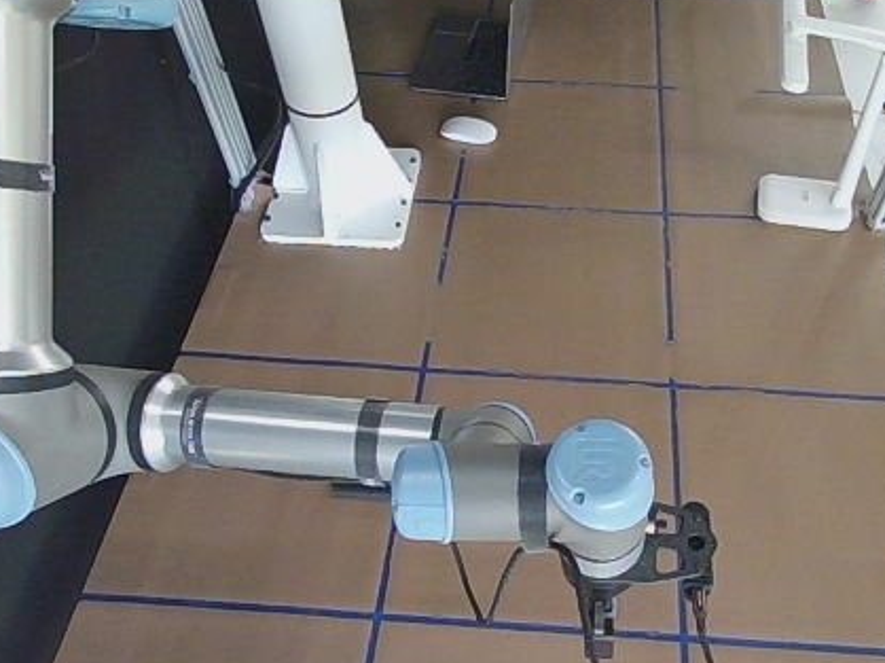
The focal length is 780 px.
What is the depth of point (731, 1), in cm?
190.0
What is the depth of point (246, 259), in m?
1.40
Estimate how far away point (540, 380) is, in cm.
124.0
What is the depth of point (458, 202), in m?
1.49
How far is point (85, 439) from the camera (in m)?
0.66
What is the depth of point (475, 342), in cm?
128.8
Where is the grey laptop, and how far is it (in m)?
(468, 58), 1.738 m
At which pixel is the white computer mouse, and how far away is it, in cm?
(466, 130), 157.4 cm
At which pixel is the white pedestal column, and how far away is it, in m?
(337, 181), 1.381 m
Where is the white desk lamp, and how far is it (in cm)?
(788, 200), 145.2 cm
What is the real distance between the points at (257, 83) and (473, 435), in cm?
93.5
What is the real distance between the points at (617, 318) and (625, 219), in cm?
24.7
